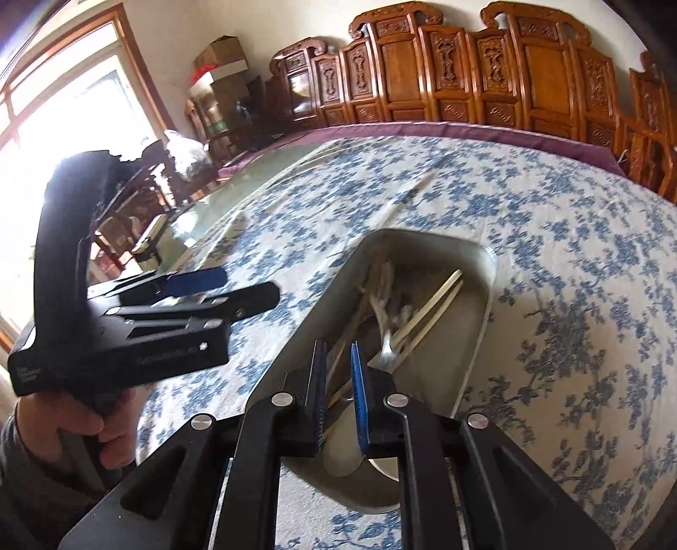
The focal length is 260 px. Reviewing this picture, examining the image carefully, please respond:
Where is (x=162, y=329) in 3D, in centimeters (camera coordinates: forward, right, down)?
(9.2, -7.4, 1.9)

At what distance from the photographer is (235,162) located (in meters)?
1.35

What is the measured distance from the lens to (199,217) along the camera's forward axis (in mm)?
607

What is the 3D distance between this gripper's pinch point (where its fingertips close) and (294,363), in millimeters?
69

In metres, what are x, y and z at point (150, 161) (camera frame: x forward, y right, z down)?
(0.850, -0.835, -0.556)

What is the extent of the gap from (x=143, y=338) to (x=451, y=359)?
203 mm

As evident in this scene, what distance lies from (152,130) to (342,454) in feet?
8.13

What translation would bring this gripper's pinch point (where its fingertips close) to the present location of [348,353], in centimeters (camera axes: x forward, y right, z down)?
(8.9, 0.9, 2.1)

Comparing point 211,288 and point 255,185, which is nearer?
point 211,288

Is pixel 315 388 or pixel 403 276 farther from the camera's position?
pixel 403 276

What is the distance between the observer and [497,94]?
0.72 m

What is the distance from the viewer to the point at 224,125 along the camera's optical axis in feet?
4.75

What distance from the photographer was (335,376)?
0.673 ft

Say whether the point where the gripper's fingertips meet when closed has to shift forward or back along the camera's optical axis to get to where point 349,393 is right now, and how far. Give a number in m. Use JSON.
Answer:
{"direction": "forward", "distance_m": 0.063}

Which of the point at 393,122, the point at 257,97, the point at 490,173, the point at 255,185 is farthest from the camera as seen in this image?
the point at 257,97

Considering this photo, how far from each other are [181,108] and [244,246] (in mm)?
1989

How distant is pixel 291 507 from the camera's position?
0.14 metres

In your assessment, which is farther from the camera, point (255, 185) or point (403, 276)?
point (255, 185)

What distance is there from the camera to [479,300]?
0.692ft

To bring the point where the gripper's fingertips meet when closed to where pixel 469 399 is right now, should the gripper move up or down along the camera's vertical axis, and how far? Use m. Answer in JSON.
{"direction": "down", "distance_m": 0.048}

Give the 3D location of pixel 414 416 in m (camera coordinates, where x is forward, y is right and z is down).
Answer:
(0.069, 0.023, 0.040)

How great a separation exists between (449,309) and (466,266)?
0.134 ft

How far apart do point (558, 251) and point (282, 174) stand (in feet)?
1.96

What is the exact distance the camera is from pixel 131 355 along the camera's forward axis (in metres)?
0.08

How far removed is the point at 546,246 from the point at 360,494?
1.008ft

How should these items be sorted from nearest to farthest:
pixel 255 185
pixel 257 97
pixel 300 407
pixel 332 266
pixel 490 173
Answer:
pixel 300 407
pixel 332 266
pixel 490 173
pixel 255 185
pixel 257 97

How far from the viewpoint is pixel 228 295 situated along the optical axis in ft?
0.45
